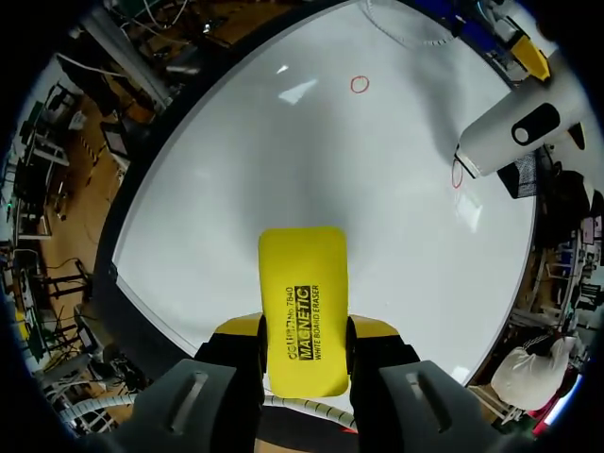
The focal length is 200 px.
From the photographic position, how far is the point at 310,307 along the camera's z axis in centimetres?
9.4

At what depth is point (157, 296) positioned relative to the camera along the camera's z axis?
173 millimetres

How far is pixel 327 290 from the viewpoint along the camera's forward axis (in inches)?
3.80

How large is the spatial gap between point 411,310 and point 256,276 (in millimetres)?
169

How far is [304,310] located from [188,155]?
0.198 m

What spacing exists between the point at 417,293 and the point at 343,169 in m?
0.154

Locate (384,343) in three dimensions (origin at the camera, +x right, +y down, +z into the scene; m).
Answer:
(0.033, 0.048, 0.070)

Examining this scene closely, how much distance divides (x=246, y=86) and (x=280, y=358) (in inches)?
10.42

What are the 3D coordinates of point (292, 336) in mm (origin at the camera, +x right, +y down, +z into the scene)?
(-7, 53, 91)

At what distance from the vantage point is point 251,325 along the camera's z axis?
8.3 centimetres

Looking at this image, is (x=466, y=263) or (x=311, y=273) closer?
(x=311, y=273)

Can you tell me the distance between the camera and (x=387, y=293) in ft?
0.604

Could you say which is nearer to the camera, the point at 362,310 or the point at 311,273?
the point at 311,273

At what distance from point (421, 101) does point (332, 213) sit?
20.6 cm

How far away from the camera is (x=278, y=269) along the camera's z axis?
9.4 cm

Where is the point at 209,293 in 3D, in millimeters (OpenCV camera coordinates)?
(-98, 63, 176)

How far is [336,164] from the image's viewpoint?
0.185 metres

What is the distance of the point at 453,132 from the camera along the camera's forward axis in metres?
0.195

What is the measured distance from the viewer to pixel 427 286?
186mm

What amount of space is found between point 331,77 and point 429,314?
0.306 metres
